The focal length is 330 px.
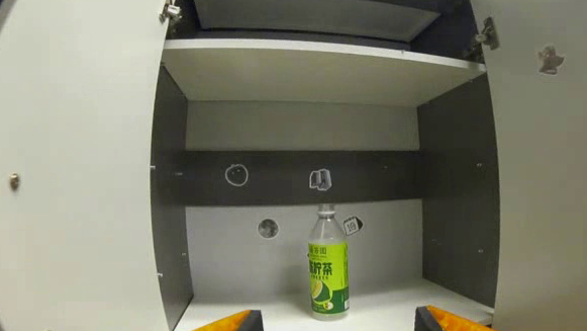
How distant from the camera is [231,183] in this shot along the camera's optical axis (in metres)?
0.629

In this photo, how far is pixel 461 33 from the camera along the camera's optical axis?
476 mm

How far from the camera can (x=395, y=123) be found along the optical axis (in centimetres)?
68.0

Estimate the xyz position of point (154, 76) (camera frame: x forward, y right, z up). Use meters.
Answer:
(0.341, -0.166, 0.115)

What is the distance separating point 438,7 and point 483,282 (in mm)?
571

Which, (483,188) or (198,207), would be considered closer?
(483,188)

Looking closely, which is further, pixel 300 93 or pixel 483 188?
pixel 300 93

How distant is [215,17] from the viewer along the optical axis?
58.2cm

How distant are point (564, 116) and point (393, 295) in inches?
18.94

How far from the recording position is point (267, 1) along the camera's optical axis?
524 millimetres

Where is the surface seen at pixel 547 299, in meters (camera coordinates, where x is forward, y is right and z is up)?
(0.283, 0.313, -0.199)

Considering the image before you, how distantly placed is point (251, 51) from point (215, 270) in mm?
471

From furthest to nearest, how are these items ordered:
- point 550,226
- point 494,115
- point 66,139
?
point 494,115, point 550,226, point 66,139

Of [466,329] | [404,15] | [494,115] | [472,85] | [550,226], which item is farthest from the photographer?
[404,15]

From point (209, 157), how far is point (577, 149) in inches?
23.90

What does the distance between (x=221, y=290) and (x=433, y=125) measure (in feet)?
1.913

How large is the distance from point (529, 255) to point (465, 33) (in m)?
0.425

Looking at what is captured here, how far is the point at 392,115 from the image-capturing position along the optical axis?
2.234 ft

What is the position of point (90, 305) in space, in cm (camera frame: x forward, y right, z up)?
(17.7, -14.8, -11.0)

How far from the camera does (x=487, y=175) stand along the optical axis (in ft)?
1.448

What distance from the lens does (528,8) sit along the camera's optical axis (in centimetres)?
30.0

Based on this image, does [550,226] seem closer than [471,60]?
Yes

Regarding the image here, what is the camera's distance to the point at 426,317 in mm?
128
